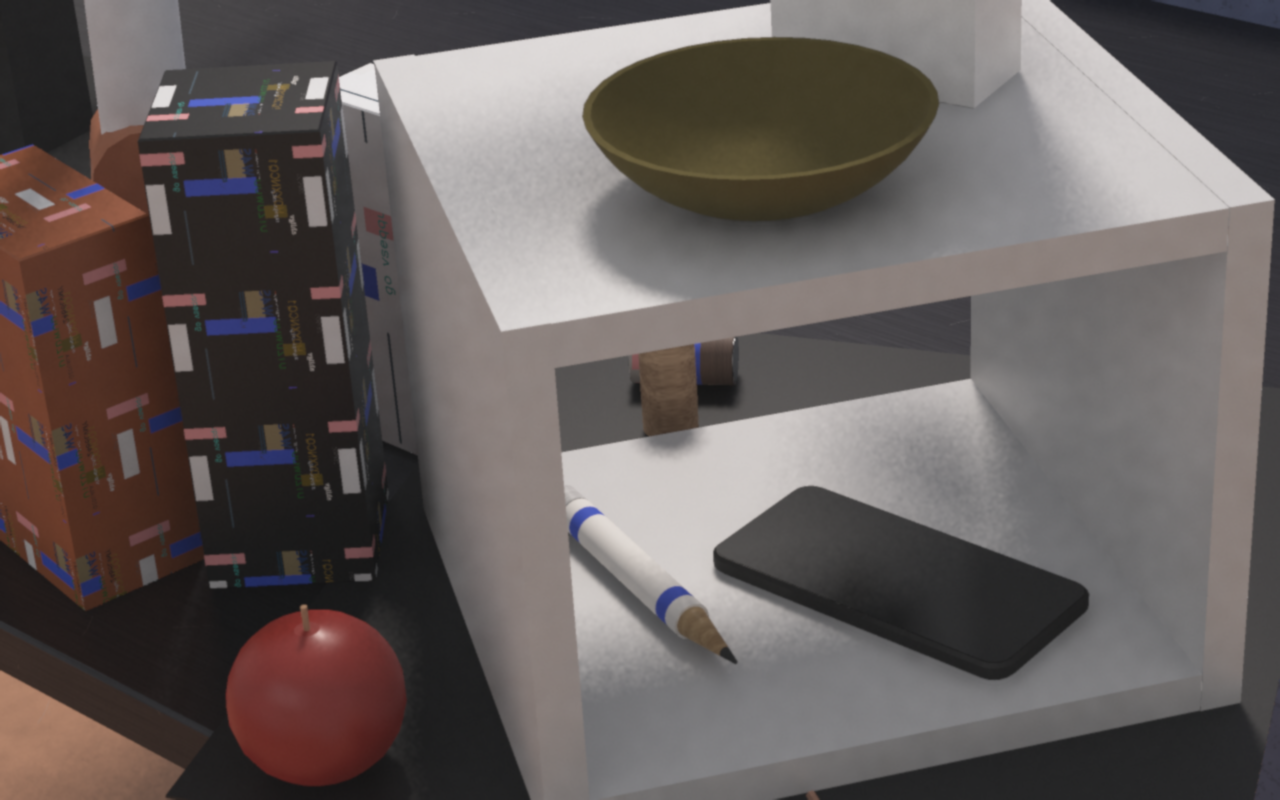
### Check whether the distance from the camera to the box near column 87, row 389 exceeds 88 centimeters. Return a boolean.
True

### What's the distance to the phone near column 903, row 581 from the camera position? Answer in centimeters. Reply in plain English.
Roughly 108.2 centimeters.

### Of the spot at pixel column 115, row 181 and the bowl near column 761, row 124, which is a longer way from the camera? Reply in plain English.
That would be the spot at pixel column 115, row 181.

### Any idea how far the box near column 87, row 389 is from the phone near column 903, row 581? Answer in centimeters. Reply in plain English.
About 34.3 centimeters apart.

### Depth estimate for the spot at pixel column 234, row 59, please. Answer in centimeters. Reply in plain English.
168.4 centimeters, roughly.

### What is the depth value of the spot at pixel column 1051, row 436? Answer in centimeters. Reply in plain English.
Roughly 114.8 centimeters from the viewpoint.

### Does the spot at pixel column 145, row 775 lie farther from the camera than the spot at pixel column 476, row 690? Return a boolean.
True

